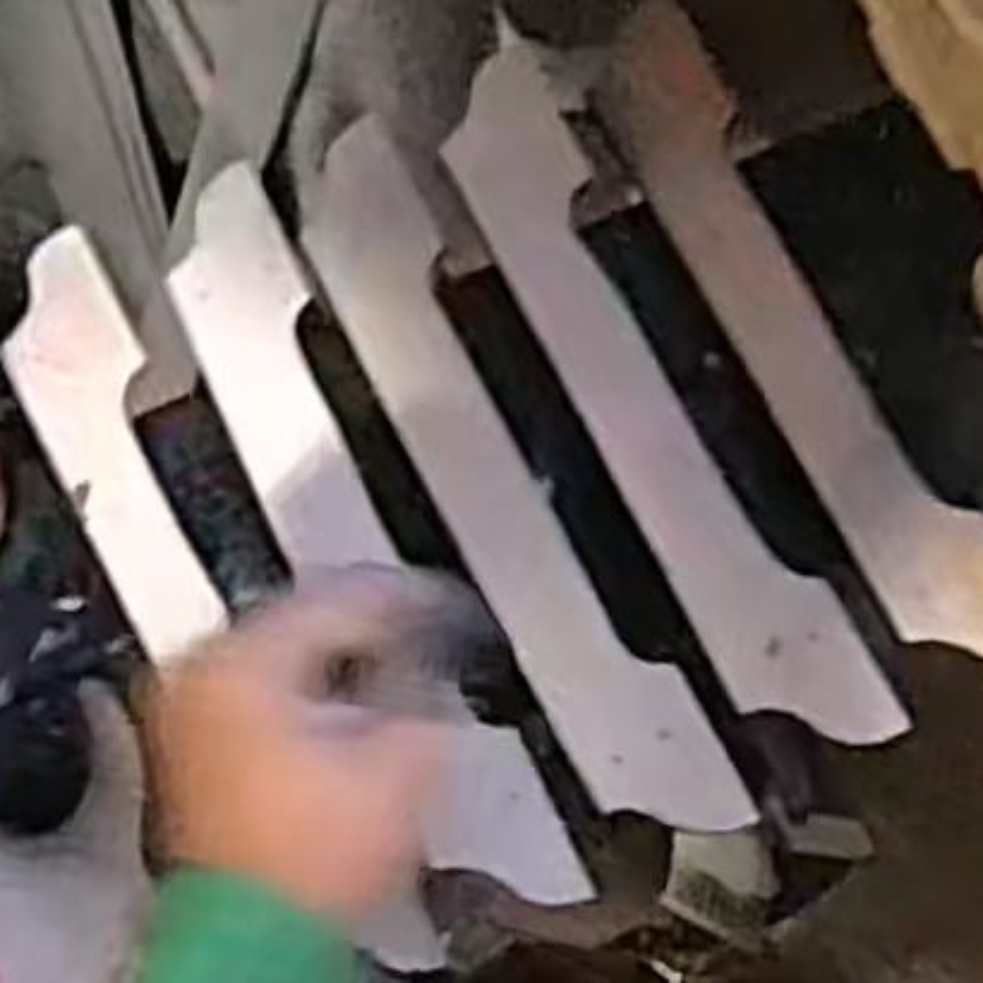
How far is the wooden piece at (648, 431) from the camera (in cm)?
63.4
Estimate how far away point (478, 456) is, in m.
0.61
